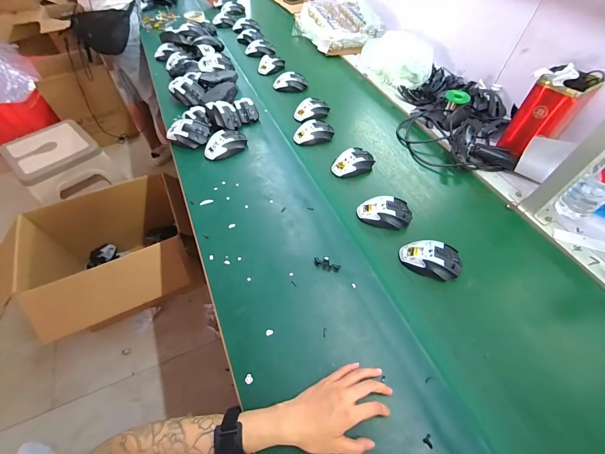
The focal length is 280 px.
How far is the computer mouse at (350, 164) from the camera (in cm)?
72.6
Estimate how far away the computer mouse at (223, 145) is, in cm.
74.6
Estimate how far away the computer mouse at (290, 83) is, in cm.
96.2
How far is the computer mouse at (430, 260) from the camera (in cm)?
55.9
